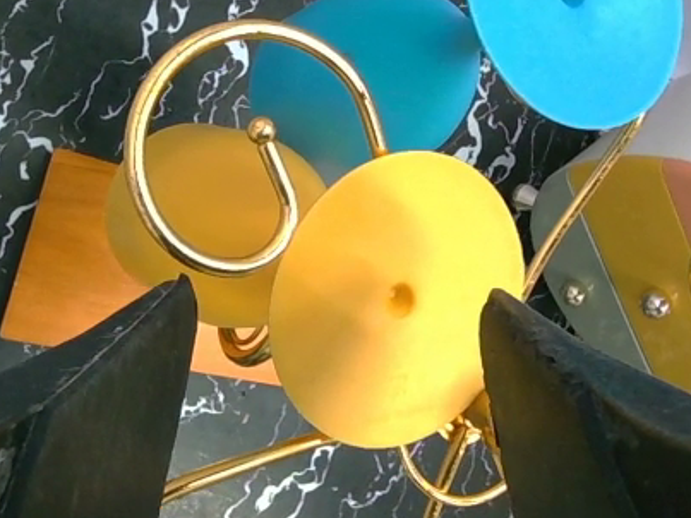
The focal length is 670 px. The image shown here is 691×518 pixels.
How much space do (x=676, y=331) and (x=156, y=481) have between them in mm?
481

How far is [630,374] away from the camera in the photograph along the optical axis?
0.311 ft

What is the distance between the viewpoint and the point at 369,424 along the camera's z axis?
0.166 m

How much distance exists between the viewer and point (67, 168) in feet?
1.350

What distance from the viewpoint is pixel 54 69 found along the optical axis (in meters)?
0.421

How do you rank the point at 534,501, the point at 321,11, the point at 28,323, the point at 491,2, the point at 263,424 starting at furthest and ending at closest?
the point at 263,424, the point at 28,323, the point at 321,11, the point at 491,2, the point at 534,501

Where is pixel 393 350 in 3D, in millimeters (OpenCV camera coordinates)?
(12, 22, 167)

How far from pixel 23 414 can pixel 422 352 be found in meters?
0.110

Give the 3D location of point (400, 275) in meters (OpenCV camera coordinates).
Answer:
(0.013, 0.004, 0.164)

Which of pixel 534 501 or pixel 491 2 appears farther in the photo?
pixel 491 2

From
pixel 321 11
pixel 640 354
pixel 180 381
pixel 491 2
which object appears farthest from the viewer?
pixel 640 354

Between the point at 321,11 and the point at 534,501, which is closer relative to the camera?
the point at 534,501

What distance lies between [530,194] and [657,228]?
0.439ft

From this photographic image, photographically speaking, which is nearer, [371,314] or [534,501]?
[534,501]

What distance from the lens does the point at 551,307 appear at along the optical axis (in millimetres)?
632

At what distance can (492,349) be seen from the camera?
0.439 ft

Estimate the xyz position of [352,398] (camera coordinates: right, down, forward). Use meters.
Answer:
(0.002, 0.033, 0.163)

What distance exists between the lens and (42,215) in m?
0.406

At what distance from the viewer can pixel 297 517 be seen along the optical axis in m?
0.523

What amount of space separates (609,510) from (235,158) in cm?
19.5

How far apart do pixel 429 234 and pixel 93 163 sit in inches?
12.35

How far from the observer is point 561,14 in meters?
0.168

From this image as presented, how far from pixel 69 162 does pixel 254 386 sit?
205 mm
